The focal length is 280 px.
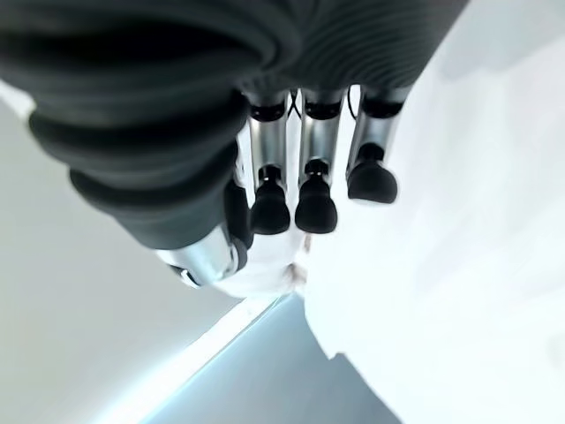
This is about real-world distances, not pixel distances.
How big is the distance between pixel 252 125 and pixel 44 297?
959 mm

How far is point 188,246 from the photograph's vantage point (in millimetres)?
89

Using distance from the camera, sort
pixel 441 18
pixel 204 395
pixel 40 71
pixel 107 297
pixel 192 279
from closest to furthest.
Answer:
pixel 40 71
pixel 441 18
pixel 192 279
pixel 107 297
pixel 204 395

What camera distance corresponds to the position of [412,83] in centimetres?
9.5

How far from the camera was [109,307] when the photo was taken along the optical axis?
88.3 cm

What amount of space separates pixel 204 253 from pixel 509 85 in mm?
233

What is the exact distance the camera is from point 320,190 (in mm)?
135

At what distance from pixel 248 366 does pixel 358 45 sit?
134.0 centimetres

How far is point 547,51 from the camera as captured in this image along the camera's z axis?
169mm

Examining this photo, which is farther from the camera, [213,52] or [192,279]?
[192,279]

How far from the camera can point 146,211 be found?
0.067m

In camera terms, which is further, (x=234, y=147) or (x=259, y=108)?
(x=259, y=108)

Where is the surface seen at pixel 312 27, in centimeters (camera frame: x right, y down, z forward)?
(1.0, -4.4, 6.2)

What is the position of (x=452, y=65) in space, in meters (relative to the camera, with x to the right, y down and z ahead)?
(0.135, -0.118, 0.205)

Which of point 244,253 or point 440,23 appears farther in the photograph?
point 244,253

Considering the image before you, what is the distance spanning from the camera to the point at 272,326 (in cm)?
126.9

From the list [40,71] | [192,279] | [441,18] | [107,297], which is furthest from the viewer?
[107,297]

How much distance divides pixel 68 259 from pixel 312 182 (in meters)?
0.896

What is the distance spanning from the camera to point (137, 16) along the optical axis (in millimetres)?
41

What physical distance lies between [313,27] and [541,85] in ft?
0.681

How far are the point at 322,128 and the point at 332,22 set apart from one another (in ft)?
0.210

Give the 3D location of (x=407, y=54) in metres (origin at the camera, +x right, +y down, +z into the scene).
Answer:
(0.038, -0.046, 0.076)

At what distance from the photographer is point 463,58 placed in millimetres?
199
